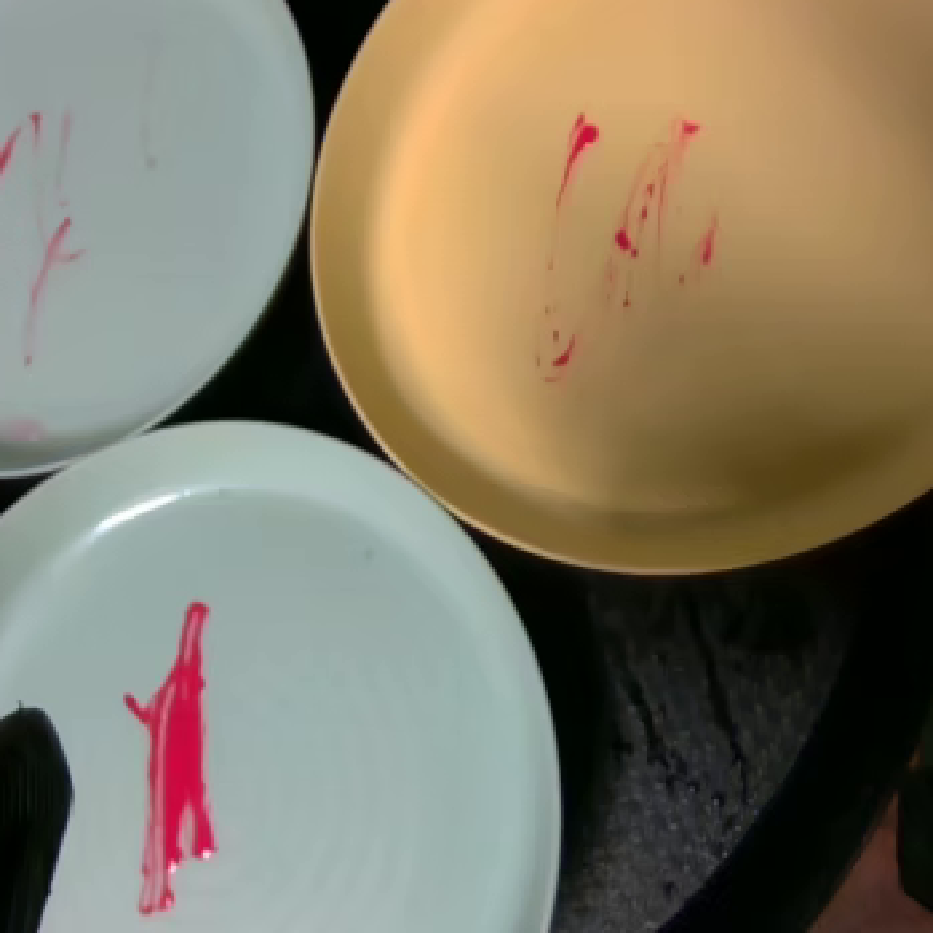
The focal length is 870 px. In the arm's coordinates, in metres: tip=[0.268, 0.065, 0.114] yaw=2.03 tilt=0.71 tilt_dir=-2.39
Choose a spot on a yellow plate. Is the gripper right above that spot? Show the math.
Yellow plate: at (744, 239)
Where the gripper would land: (591, 712)
Offset right in the picture ~ 0.042 m
Offset up in the picture ~ 0.110 m
Picture right, in the arm's axes = (cos(yaw), sin(yaw)) = (cos(2.03), sin(2.03)) = (-0.443, 0.896)
Picture up, in the arm's axes = (-sin(yaw), cos(yaw)) = (-0.896, -0.443)
Move = offset right * picture right + offset up * picture up = 0.042 * (-0.443, 0.896) + 0.110 * (-0.896, -0.443) = (-0.117, -0.011) m
New position = tip + move = (0.268, 0.065) + (-0.117, -0.011) = (0.151, 0.054) m
Length of the move = sqrt((-0.117)**2 + (-0.011)**2) = 0.118 m
Lined up (within 0.02 m)? 0.118 >= 0.02, so no
